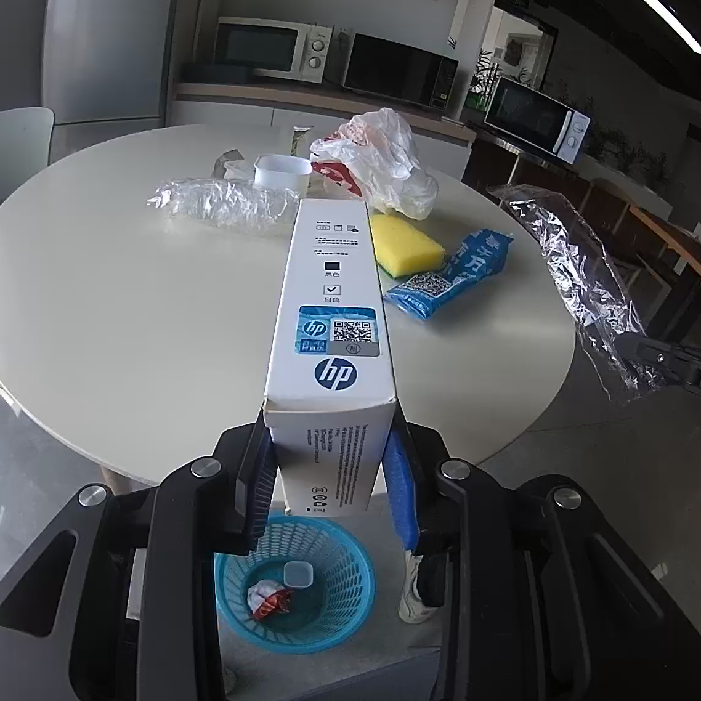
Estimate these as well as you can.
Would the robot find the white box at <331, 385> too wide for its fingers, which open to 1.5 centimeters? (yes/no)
yes
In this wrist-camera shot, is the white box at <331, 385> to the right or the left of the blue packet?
left
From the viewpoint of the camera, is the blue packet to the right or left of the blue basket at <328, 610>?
right
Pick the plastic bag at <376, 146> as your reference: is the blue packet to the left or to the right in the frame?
right
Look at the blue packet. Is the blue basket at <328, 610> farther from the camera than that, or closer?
farther
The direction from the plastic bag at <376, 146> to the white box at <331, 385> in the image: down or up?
down
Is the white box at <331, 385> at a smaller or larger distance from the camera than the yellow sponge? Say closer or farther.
closer
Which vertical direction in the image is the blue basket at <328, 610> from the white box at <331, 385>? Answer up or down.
down
